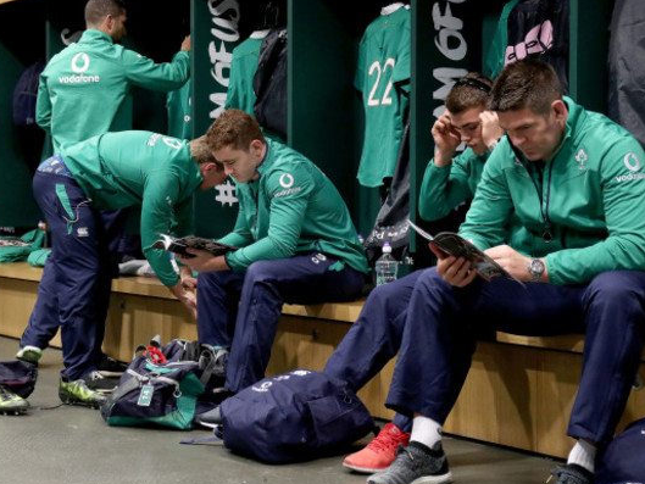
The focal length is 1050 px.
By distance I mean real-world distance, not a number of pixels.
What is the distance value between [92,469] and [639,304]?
1.50 meters

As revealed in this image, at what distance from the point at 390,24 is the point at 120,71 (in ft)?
4.37

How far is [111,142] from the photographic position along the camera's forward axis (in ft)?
13.1

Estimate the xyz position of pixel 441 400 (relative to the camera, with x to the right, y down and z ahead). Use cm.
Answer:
(30, 40, 263)

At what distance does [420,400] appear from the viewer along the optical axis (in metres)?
2.63

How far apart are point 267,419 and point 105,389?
44.9 inches

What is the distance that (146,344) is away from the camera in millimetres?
4687

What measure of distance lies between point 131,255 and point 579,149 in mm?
3199

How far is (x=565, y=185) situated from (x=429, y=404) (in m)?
0.66

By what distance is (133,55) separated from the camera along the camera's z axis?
4790 millimetres

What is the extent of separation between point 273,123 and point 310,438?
6.38 feet

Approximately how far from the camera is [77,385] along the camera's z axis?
3767 millimetres

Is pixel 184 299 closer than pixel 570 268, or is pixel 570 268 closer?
pixel 570 268

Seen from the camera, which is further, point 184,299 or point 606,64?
point 184,299

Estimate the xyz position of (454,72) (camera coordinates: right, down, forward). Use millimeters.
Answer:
(472, -607, 3768)

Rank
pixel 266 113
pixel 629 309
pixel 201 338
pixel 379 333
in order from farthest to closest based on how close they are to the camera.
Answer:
pixel 266 113 > pixel 201 338 > pixel 379 333 > pixel 629 309

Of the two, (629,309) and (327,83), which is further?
(327,83)

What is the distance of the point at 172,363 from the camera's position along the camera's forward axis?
3396 millimetres

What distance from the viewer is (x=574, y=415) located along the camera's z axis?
2.35 metres

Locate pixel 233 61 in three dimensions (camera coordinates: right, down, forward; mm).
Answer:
(-404, -818, 4748)

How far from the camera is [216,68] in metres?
4.84

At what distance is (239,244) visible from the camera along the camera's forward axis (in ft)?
12.8

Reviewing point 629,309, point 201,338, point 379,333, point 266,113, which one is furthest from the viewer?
point 266,113
